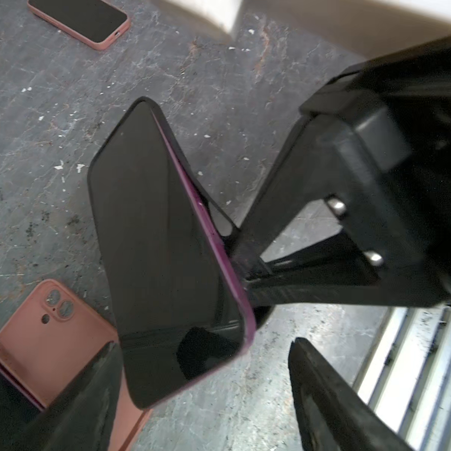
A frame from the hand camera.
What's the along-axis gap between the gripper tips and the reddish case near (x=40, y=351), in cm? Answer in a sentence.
The approach-axis offset between the TCP and the reddish case near (x=40, y=351) is 9.0cm.
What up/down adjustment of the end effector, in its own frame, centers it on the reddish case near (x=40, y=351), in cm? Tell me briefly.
Move the gripper 11.9cm down.
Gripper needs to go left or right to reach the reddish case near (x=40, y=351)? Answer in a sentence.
Compared with the jaws, the reddish case near (x=40, y=351) is off to the left.
